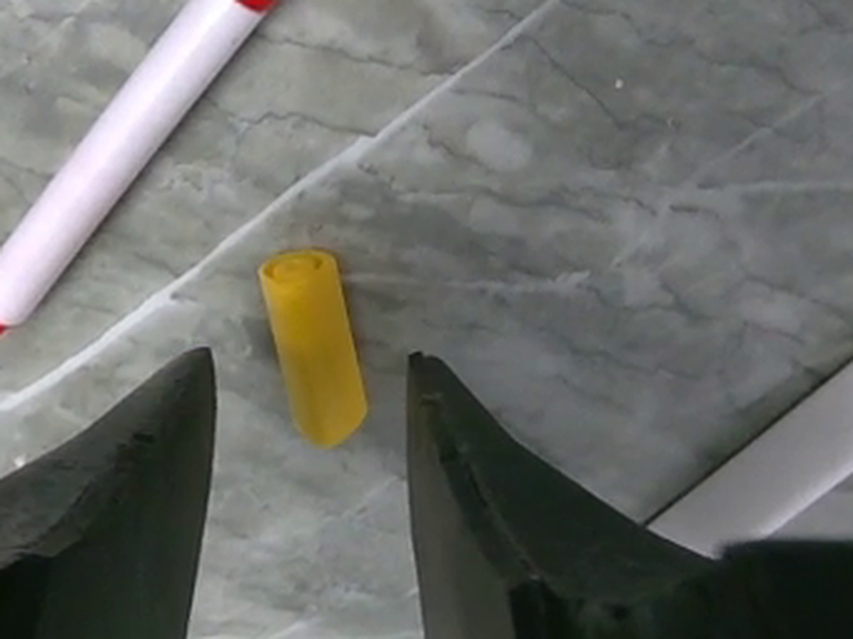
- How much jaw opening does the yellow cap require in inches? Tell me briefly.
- Somewhere near 0.5 inches.
